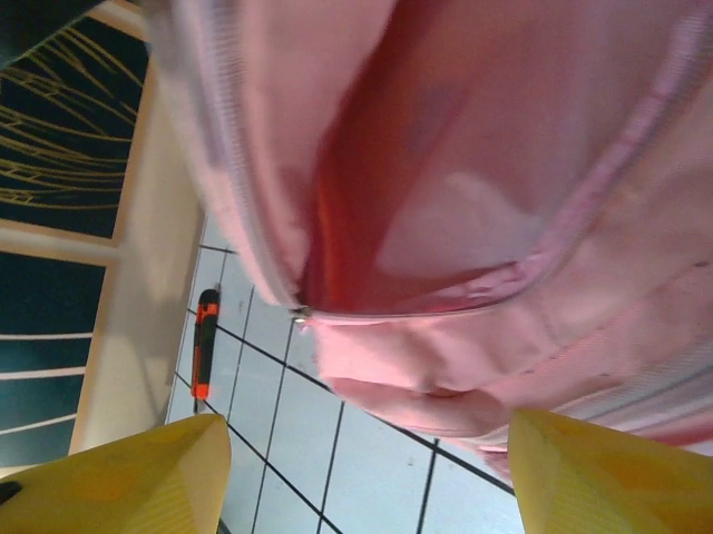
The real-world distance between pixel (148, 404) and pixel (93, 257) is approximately 259 mm.
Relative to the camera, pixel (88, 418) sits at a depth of 678 mm.
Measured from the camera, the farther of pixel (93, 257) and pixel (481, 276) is pixel (93, 257).
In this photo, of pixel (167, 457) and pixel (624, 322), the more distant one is pixel (624, 322).
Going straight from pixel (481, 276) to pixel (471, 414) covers 58 mm.
